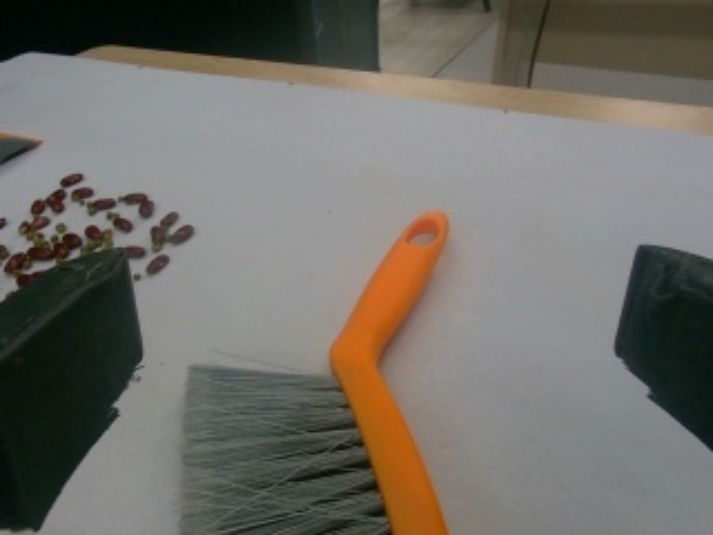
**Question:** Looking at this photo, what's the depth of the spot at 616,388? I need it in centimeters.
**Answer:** Its depth is about 19.1 cm.

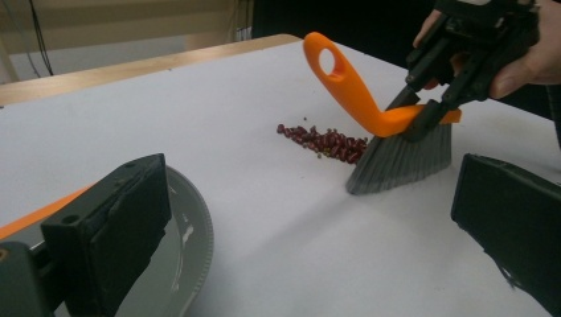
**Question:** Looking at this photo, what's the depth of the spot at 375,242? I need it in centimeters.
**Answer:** Its depth is about 22.6 cm.

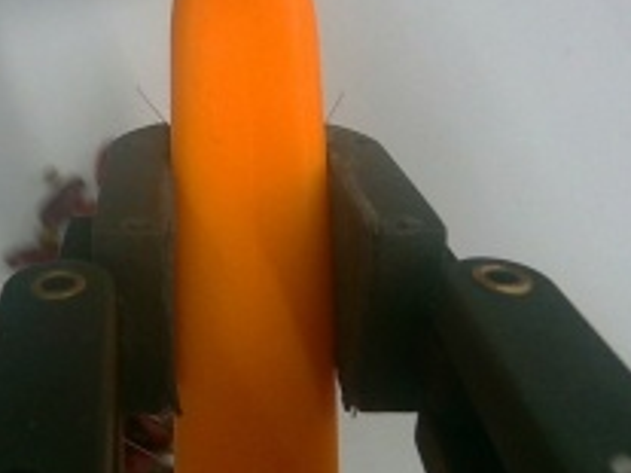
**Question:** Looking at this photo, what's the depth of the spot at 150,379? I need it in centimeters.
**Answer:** Its depth is about 7.8 cm.

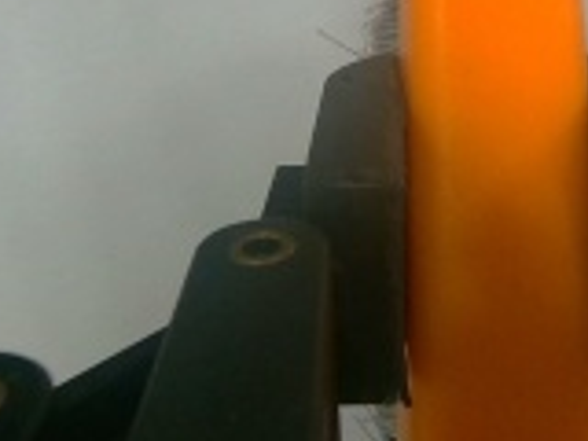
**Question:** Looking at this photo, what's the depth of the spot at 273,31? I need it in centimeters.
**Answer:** Its depth is about 19.5 cm.

